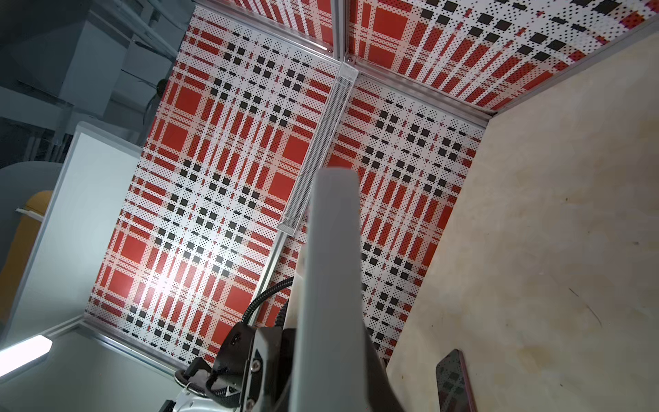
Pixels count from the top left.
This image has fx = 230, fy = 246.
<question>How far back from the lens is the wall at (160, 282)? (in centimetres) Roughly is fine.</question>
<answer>74 cm</answer>
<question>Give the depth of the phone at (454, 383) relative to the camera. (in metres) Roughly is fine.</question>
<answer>0.38 m</answer>
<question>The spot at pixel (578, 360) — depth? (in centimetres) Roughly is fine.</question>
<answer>23 cm</answer>
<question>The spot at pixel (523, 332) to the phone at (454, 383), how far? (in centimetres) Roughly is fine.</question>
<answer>15 cm</answer>
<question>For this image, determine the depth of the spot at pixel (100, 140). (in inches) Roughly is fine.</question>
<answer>30 in</answer>
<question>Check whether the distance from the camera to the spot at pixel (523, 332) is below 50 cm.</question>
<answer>yes</answer>
